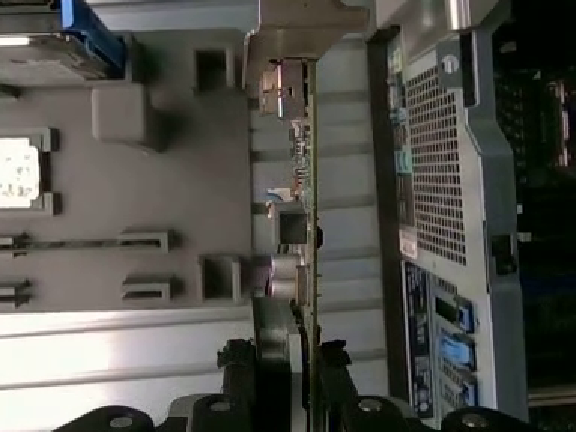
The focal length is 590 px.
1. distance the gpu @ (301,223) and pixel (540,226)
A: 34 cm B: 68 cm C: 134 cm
A
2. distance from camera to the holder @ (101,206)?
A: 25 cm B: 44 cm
B
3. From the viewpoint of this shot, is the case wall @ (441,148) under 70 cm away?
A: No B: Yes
B
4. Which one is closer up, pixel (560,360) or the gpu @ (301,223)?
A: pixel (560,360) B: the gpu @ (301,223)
B
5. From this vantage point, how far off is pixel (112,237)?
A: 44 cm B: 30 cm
A
